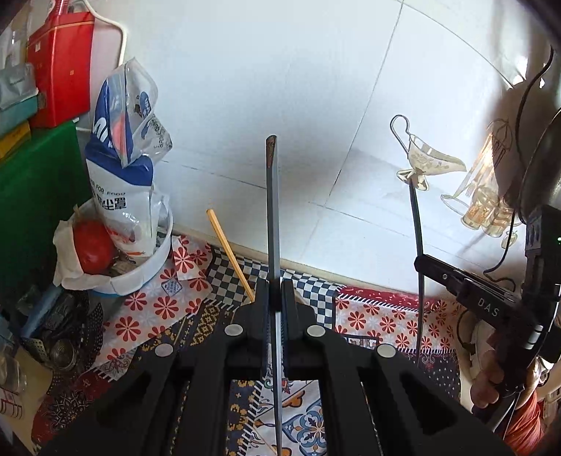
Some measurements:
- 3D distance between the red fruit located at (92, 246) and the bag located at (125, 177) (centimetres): 12
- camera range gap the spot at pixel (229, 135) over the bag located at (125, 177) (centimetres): 8
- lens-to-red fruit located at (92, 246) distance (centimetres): 22
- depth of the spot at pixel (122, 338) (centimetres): 24
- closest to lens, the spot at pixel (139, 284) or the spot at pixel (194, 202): spot at pixel (139, 284)
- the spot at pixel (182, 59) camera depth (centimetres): 20
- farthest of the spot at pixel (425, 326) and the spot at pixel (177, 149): spot at pixel (425, 326)
